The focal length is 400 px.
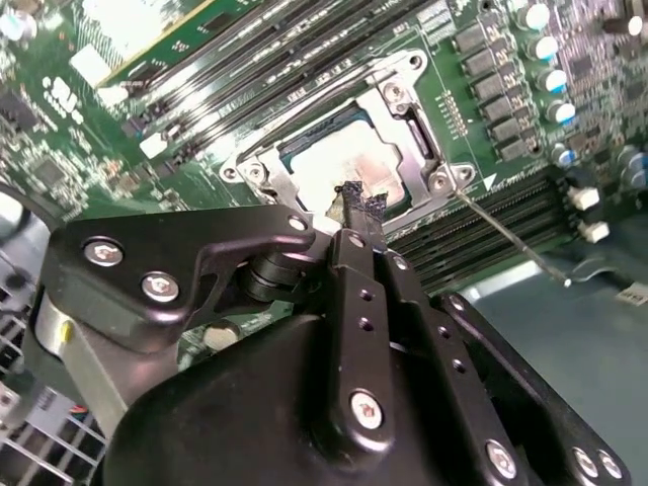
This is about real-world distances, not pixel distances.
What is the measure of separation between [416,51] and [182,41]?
89 mm

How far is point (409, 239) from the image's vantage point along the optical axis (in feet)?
0.662

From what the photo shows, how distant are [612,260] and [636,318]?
3.3 cm

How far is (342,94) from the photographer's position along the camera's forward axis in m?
0.167

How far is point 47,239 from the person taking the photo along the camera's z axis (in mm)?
224

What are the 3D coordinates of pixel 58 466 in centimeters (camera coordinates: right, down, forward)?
(-14.2, 12.1, 21.4)

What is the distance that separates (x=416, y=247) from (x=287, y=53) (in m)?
0.110

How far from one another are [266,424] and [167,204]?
0.158m

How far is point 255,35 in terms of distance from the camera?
0.506 feet

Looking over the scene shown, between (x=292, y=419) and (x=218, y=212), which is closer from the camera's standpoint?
(x=292, y=419)

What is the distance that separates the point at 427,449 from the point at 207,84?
15.3cm

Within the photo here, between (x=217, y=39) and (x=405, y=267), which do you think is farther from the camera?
(x=217, y=39)

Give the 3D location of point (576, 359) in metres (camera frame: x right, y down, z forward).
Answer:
(0.104, 0.049, 0.162)

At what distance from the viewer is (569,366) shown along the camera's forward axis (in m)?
0.162

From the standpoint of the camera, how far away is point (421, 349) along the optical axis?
8.9 cm

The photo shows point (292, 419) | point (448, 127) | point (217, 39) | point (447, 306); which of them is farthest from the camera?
point (448, 127)

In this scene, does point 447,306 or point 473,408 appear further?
point 447,306

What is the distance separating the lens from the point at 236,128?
175 mm

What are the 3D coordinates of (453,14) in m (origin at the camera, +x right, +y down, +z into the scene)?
(0.050, -0.087, 0.153)

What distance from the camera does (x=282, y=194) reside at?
18.6 cm

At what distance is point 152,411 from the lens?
0.055 meters

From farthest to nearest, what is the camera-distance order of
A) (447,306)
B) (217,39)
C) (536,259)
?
(536,259) > (217,39) > (447,306)

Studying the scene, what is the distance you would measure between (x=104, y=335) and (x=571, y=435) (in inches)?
3.70
